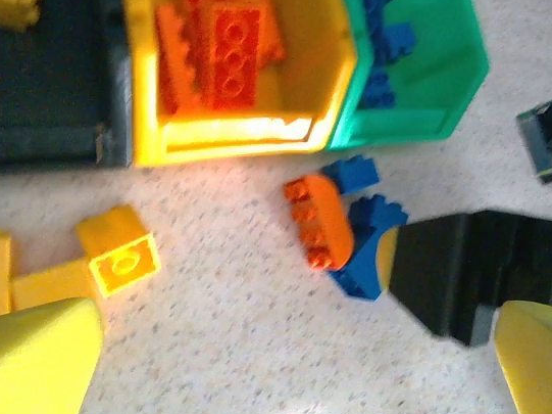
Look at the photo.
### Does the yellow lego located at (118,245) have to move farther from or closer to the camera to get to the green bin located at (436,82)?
Farther.

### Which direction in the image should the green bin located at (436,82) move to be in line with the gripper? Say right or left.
Left.

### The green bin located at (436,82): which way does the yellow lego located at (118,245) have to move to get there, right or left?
Right.

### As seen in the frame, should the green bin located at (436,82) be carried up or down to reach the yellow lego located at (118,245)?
Down.

